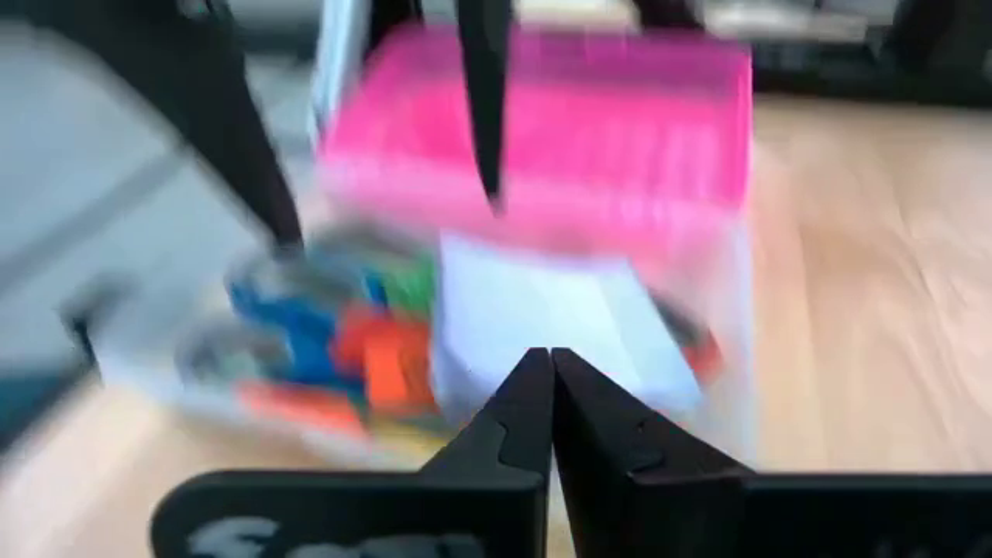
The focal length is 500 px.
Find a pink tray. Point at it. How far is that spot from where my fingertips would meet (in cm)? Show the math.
Where the fingertips would meet: pixel (546, 368), depth: about 10.9 cm
Pink tray: pixel (628, 121), depth: about 28.2 cm
Forward = object depth - fingertip depth = 28.2 - 10.9 = 17.3 cm
Right of the fingertips: about 6.3 cm
Down from the fingertips: about -10.9 cm
Distance = sqrt(forward^2 + right^2 + down^2) = sqrt(17.3^2 + 6.3^2 + (-10.9)^2) = 21.4 cm
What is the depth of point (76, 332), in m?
0.23
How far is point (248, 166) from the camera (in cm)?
12.9
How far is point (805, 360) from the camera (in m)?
0.19
